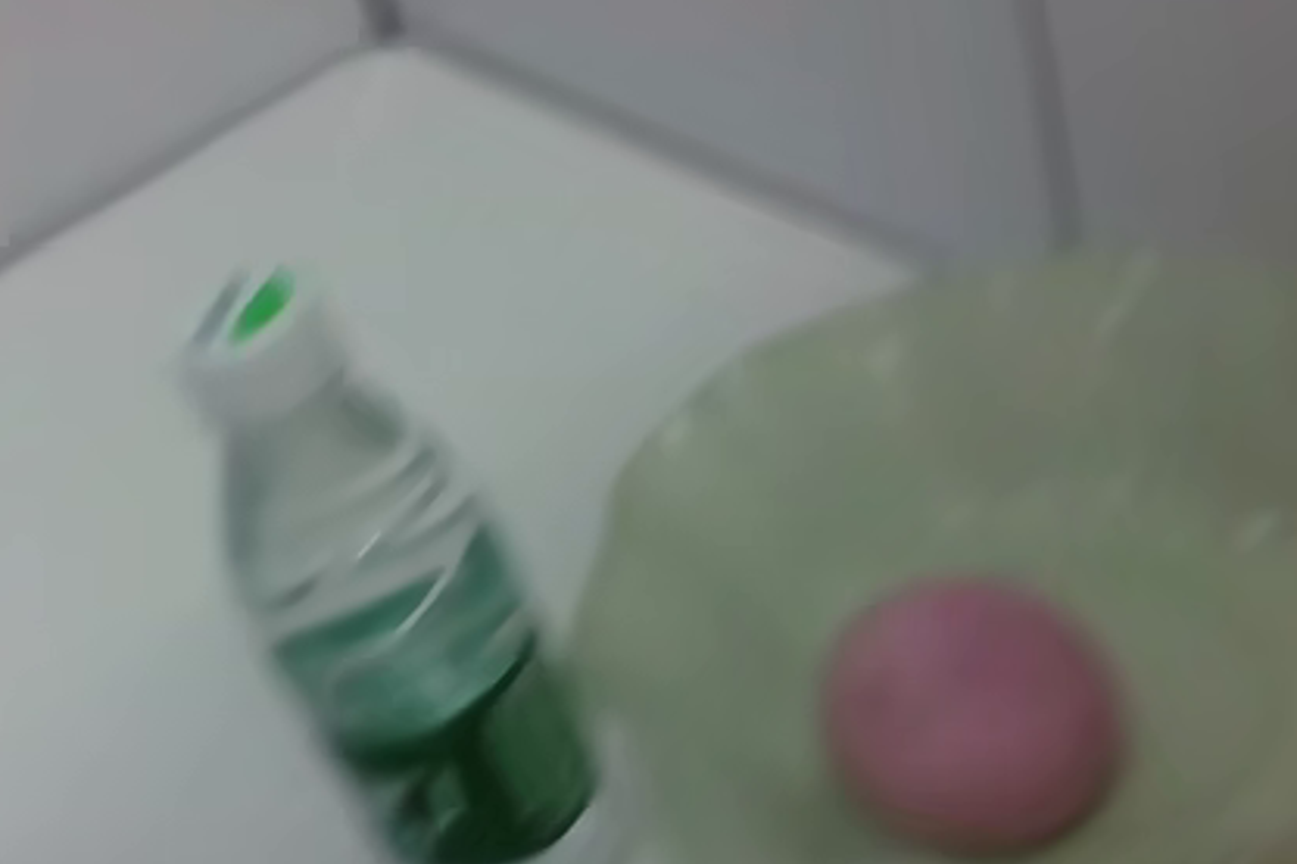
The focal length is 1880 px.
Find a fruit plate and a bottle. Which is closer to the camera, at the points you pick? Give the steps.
Fruit plate: pixel (1158, 444), depth: about 47.7 cm
Bottle: pixel (391, 647), depth: about 39.0 cm
Comparison: 39.0 < 47.7
Answer: bottle
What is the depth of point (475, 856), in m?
0.43
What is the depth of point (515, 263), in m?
0.67
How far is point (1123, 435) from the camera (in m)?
0.48
